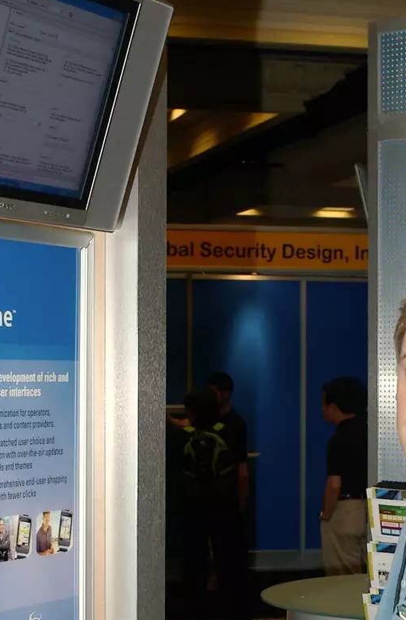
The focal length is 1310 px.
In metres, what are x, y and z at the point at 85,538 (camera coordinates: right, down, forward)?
(-0.22, 0.42, 2.41)

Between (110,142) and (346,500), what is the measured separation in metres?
5.97

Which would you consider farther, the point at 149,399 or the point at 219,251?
the point at 219,251

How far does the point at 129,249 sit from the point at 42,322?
263mm

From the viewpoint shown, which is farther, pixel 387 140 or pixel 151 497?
pixel 387 140

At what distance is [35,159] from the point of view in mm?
2160

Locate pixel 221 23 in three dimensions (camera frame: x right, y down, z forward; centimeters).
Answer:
(13, -196, 925)

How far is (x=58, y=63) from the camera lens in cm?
212

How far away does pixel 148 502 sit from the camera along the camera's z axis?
98.5 inches

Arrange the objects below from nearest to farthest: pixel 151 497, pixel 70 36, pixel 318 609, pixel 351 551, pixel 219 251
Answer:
pixel 70 36 → pixel 151 497 → pixel 318 609 → pixel 351 551 → pixel 219 251

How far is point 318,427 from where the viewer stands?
10.1m

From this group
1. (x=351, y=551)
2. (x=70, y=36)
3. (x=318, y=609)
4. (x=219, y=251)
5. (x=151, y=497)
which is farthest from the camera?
(x=219, y=251)

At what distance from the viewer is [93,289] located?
2459 mm

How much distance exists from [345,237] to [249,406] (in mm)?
1500

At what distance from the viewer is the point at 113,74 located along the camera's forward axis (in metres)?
2.24

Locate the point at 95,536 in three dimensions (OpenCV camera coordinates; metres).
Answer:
(-0.20, 0.42, 2.44)

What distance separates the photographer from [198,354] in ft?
32.1

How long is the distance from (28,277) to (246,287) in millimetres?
7651

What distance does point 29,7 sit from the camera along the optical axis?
2.03m

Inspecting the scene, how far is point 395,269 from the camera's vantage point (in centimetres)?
472

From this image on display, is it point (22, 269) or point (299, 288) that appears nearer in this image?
point (22, 269)

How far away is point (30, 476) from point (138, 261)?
48 cm

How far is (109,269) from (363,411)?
18.8 feet
